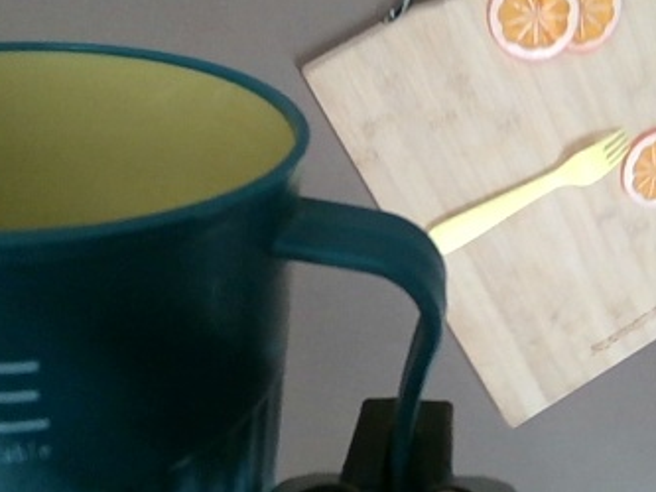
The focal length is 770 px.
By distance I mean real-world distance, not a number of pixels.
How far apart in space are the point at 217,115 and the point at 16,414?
6.3 centimetres

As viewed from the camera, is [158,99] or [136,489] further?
[158,99]

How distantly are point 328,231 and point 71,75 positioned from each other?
0.207 ft

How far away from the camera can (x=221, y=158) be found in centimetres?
14.2

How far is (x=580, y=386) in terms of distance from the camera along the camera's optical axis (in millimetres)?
595

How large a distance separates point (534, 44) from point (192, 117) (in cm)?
36.8

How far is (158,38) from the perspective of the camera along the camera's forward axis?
45.2 cm

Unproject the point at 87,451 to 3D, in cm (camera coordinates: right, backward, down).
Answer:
(-3.0, -10.6, 2.6)

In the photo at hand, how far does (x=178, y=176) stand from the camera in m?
0.150

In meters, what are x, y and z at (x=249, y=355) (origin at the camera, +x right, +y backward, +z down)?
(-0.012, -0.121, 0.016)

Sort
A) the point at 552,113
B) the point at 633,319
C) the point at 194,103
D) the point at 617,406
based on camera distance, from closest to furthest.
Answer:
the point at 194,103, the point at 552,113, the point at 633,319, the point at 617,406

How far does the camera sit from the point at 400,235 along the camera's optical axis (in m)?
0.118

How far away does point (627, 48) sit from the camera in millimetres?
479

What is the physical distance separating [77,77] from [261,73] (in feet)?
1.085

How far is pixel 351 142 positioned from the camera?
0.479m

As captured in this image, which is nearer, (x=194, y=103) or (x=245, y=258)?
(x=245, y=258)

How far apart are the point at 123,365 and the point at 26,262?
0.063 ft

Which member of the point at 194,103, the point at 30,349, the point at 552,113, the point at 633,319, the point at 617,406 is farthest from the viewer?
the point at 617,406

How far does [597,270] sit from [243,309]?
19.10 inches

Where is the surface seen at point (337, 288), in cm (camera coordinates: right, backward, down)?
(0.8, -54.0, 2.9)

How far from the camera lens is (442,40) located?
45.9 centimetres

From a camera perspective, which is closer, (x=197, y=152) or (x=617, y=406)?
(x=197, y=152)

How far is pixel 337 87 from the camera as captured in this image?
1.518ft
